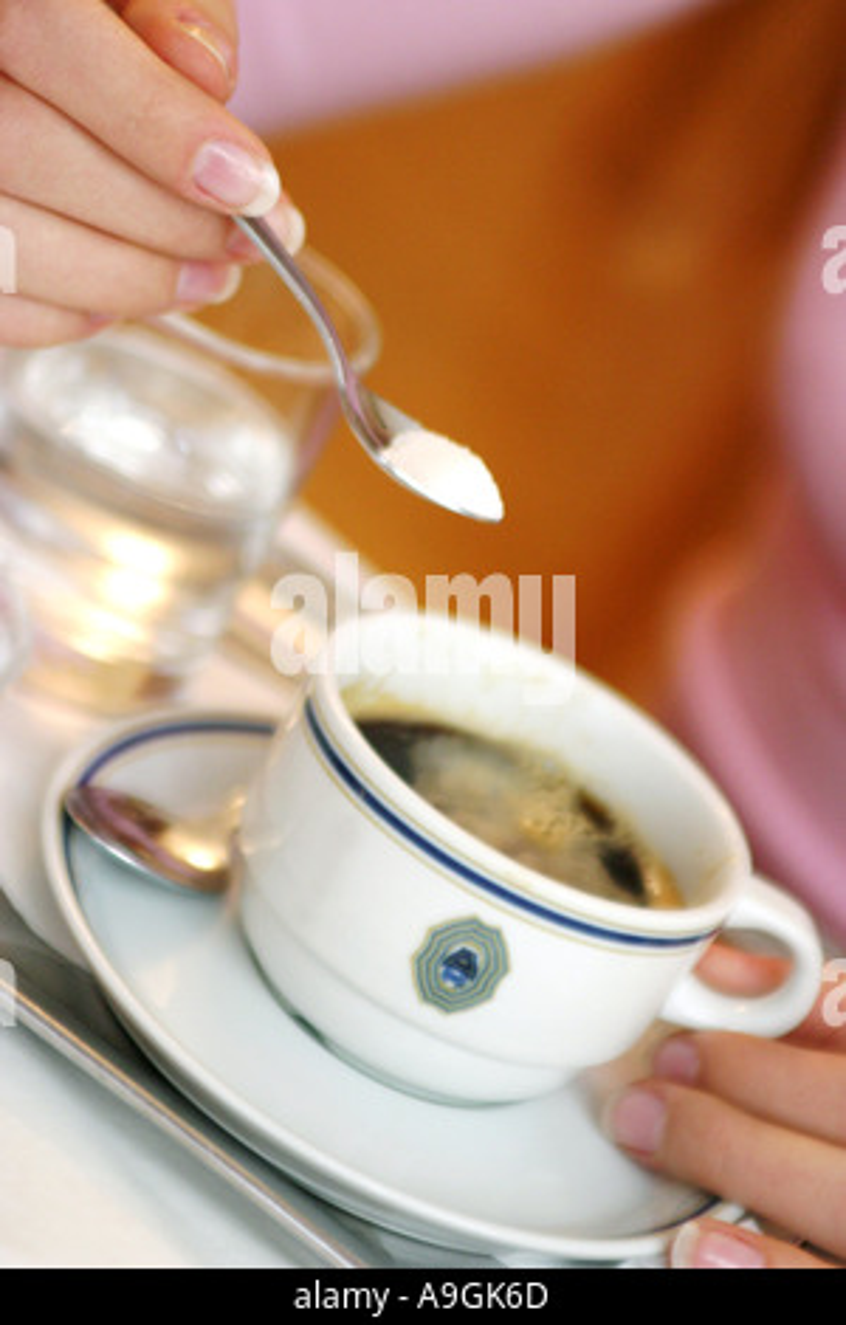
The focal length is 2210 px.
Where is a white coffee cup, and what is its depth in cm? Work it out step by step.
Pixel: (472, 911)
Endpoints: (258, 782), (810, 1007)
Apparent size = sqrt((810 - 258)^2 + (1007 - 782)^2) = 596 px
True size ≈ 10.0 cm
Depth = focal length * true size / apparent size = 2210 * 10.0 / 596 = 37.1 cm
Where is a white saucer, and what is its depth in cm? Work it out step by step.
Pixel: (297, 1075)
Endpoints: (49, 810), (607, 1261)
Apparent size = sqrt((607 - 49)^2 + (1261 - 810)^2) = 717 px
True size ≈ 11.9 cm
Depth = focal length * true size / apparent size = 2210 * 11.9 / 717 = 36.7 cm
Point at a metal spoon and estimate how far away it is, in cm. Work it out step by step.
Pixel: (382, 418)
Endpoints: (238, 218), (492, 522)
Apparent size = sqrt((492 - 238)^2 + (522 - 218)^2) = 396 px
True size ≈ 7.3 cm
Depth = focal length * true size / apparent size = 2210 * 7.3 / 396 = 40.7 cm
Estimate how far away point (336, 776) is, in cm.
36.7
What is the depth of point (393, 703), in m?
0.427
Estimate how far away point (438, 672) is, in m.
0.435
